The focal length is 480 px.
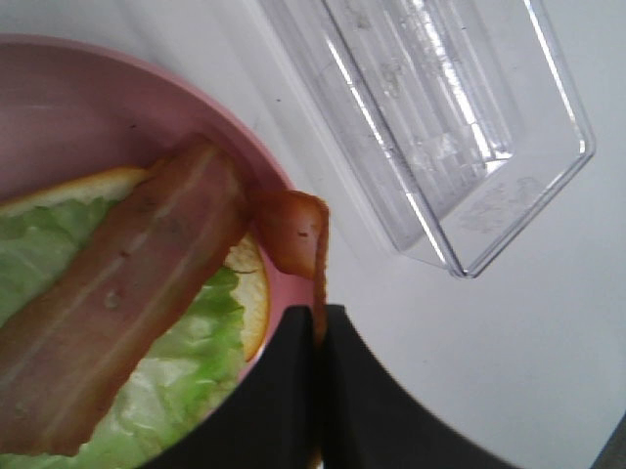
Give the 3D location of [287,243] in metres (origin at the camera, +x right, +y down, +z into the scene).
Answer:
(-0.010, 0.012, 0.195)

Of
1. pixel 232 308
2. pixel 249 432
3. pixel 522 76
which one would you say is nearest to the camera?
pixel 249 432

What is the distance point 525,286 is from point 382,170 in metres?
0.150

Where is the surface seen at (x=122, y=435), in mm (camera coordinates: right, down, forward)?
(-71, 84, 184)

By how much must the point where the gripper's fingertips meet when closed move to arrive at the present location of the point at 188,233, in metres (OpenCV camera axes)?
(-0.048, -0.024, 0.067)

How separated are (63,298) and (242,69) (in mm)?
129

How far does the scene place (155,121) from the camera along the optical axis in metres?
0.203

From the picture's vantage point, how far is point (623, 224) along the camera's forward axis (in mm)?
399

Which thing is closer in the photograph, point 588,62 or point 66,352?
point 66,352

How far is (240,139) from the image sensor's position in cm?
20.0

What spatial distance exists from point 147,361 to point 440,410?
19.7 centimetres

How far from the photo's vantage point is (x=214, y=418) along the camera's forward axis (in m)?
0.072

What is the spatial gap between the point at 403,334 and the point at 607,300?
21.0 centimetres

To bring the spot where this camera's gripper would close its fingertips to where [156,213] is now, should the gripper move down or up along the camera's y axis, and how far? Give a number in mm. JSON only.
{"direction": "up", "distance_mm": 32}

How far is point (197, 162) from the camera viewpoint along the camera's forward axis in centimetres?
19.7

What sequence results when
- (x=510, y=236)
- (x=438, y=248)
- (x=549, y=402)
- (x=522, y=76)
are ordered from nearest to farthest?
(x=438, y=248) → (x=510, y=236) → (x=522, y=76) → (x=549, y=402)

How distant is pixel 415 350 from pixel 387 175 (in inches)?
4.23

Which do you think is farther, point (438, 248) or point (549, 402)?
point (549, 402)

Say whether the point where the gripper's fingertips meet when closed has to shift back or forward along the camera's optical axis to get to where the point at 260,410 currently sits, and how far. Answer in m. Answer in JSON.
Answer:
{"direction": "back", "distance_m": 0.047}

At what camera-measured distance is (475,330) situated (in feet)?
1.041

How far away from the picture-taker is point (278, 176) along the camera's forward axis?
0.206m

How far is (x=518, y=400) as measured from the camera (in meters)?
0.340

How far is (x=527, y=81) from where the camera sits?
0.324 m

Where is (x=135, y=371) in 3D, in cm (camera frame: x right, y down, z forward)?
(-6.6, 6.0, 18.3)

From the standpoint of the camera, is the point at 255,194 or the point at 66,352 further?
the point at 255,194

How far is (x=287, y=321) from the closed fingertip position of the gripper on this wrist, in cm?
1.8

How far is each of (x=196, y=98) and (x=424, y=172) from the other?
6.05 inches
